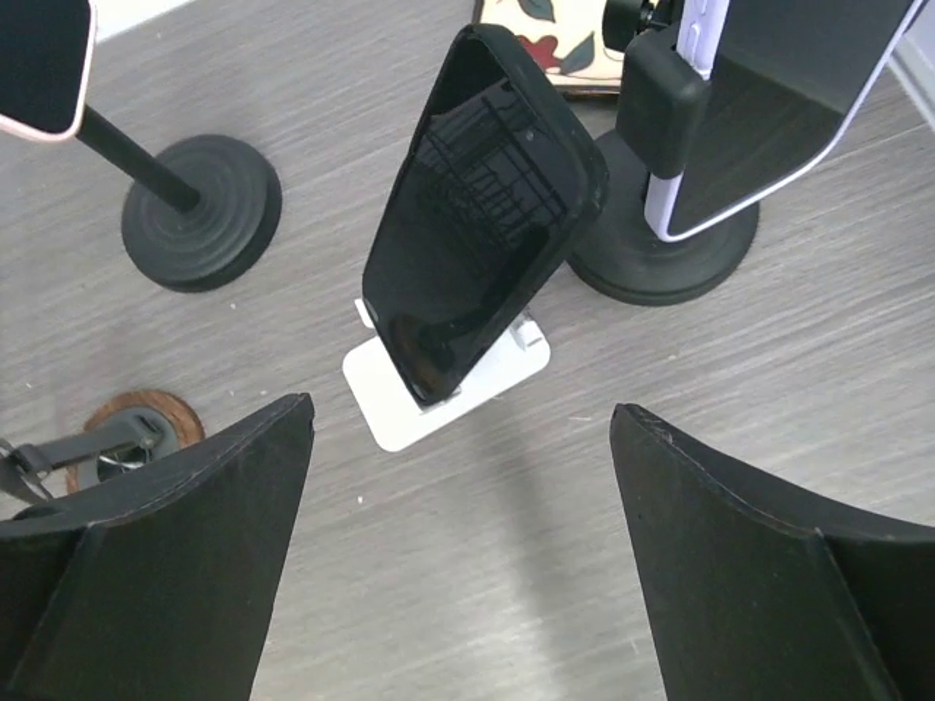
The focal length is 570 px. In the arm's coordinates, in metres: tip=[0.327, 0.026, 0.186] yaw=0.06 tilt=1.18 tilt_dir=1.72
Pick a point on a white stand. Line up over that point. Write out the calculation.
White stand: pixel (398, 422)
Spot straight below the gripper: (530, 474)
Error right in the picture: about -0.071 m
Error up in the picture: about 0.028 m
Picture right, in the arm's axes = (cos(yaw), sin(yaw)) = (cos(0.06), sin(0.06)) = (0.998, 0.060)
Picture up, in the arm's axes = (-sin(yaw), cos(yaw)) = (-0.060, 0.998)
Move = error right * picture right + error up * picture up = -0.071 * (0.998, 0.060) + 0.028 * (-0.060, 0.998) = (-0.073, 0.024) m
Goal = tip + move = (0.327, 0.026) + (-0.073, 0.024) = (0.254, 0.050) m
Distance to move = sqrt((-0.073)^2 + 0.024^2) = 0.077 m
Already lined up (within 0.02 m)? 0.077 >= 0.02, so no
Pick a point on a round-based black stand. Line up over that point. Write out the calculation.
Round-based black stand: pixel (621, 259)
Spot straight below the gripper: (530, 474)
Error right in the picture: about 0.056 m
Error up in the picture: about 0.111 m
Picture right, in the arm's axes = (cos(yaw), sin(yaw)) = (cos(0.06), sin(0.06)) = (0.998, 0.060)
Picture up, in the arm's axes = (-sin(yaw), cos(yaw)) = (-0.060, 0.998)
Move = error right * picture right + error up * picture up = 0.056 * (0.998, 0.060) + 0.111 * (-0.060, 0.998) = (0.049, 0.114) m
Goal = tip + move = (0.327, 0.026) + (0.049, 0.114) = (0.376, 0.140) m
Distance to move = sqrt(0.049^2 + 0.114^2) = 0.124 m
Already lined up (within 0.02 m)? 0.124 >= 0.02, so no
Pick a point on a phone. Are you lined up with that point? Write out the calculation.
Phone: pixel (501, 181)
Spot straight below the gripper: (530, 474)
Error right in the picture: about 0.012 m (measured in the arm's xy plane; from this camera angle, the point appears left of the landing spot)
Error up in the picture: about 0.075 m
Picture right, in the arm's axes = (cos(yaw), sin(yaw)) = (cos(0.06), sin(0.06)) = (0.998, 0.060)
Picture up, in the arm's axes = (-sin(yaw), cos(yaw)) = (-0.060, 0.998)
Move = error right * picture right + error up * picture up = 0.012 * (0.998, 0.060) + 0.075 * (-0.060, 0.998) = (0.007, 0.076) m
Goal = tip + move = (0.327, 0.026) + (0.007, 0.076) = (0.334, 0.102) m
Distance to move = sqrt(0.007^2 + 0.076^2) = 0.076 m
Lined up (within 0.02 m)? 0.076 >= 0.02, so no
